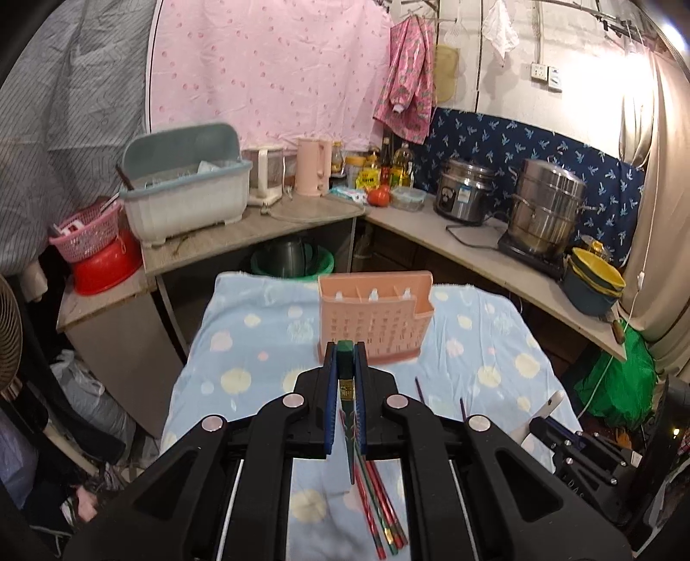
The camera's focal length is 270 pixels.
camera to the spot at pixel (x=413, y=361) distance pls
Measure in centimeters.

45.4 cm

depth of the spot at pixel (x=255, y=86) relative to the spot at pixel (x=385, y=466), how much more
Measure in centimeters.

47.4 cm

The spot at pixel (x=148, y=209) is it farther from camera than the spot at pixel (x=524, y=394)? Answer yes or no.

Yes

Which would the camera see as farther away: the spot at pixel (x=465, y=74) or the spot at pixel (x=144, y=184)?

The spot at pixel (x=465, y=74)

